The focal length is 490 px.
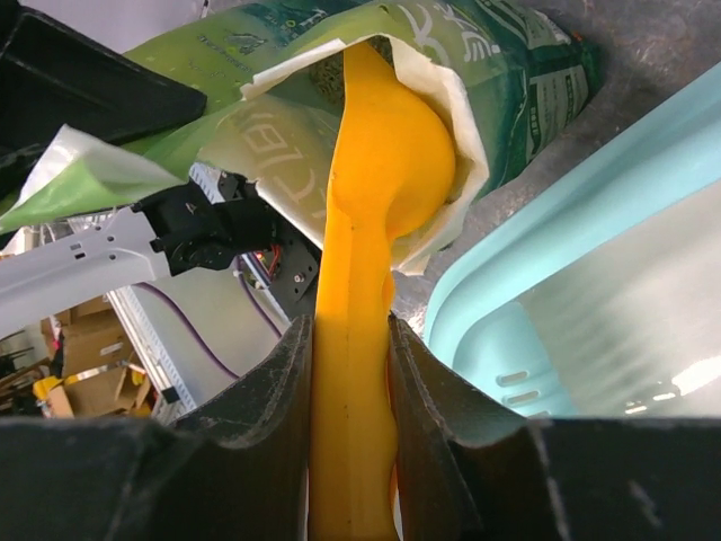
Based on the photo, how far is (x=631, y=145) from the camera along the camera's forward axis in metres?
0.222

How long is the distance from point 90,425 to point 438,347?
0.926 ft

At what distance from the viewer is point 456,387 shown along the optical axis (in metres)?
0.092

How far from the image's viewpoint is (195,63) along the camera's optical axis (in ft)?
0.791

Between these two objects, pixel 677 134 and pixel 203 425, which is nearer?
pixel 203 425

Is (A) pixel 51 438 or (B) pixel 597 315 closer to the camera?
(A) pixel 51 438

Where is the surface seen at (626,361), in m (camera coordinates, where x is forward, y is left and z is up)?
(0.339, -0.187, -0.064)

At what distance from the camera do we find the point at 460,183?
0.196m

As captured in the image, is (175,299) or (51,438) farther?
(175,299)

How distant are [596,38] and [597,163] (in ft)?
0.423

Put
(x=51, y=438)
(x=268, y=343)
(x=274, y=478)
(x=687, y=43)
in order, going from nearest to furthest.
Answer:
(x=51, y=438) → (x=274, y=478) → (x=687, y=43) → (x=268, y=343)

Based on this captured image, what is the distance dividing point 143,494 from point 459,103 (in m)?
0.171

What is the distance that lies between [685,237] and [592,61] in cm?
12.3

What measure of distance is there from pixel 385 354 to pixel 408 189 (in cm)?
7.2

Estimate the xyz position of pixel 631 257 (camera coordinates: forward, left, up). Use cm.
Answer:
(32.2, -18.0, 0.9)

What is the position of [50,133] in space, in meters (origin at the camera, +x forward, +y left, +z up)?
(0.209, 0.134, 0.059)

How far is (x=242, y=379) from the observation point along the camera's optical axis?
9.7 centimetres

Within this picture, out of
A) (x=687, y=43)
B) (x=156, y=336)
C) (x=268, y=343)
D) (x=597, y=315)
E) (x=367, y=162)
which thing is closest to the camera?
(x=367, y=162)

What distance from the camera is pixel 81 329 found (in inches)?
106.76

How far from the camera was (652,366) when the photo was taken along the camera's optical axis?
0.327 meters

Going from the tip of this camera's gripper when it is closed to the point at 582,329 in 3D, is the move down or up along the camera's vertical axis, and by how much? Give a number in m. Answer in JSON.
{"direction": "down", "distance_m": 0.026}

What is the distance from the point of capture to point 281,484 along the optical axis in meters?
0.075

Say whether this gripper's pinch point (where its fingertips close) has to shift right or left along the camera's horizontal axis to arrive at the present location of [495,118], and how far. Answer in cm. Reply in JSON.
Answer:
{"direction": "right", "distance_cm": 5.9}

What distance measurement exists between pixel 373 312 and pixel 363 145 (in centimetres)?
7.0

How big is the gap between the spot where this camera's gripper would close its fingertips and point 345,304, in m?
0.015

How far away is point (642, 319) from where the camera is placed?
1.066ft

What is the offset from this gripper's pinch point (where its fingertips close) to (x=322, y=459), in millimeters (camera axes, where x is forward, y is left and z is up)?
(-39, 6, -25)
